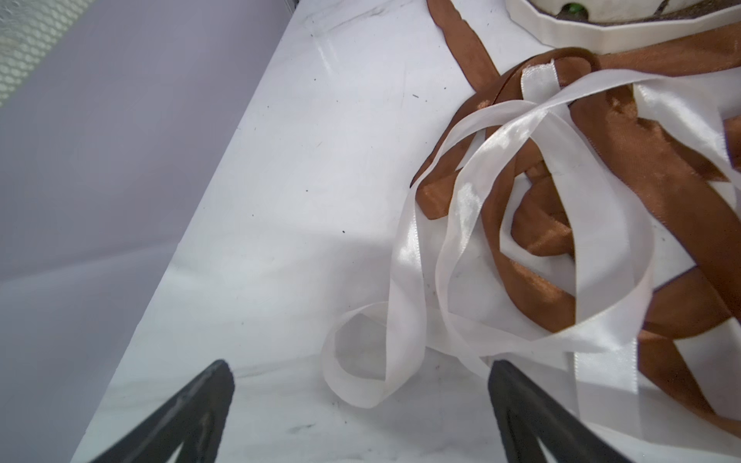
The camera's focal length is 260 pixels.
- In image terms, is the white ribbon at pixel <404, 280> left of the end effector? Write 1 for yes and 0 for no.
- 0
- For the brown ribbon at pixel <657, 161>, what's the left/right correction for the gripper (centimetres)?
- right by 14.2 cm
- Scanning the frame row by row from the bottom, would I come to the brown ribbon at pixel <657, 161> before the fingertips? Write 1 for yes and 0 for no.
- 0
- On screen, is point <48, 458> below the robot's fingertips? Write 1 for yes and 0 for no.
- 1
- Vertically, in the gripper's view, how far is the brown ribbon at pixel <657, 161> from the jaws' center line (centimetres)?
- up by 5.9 cm
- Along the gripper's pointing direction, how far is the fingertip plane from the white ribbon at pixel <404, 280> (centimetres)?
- about 6.4 cm
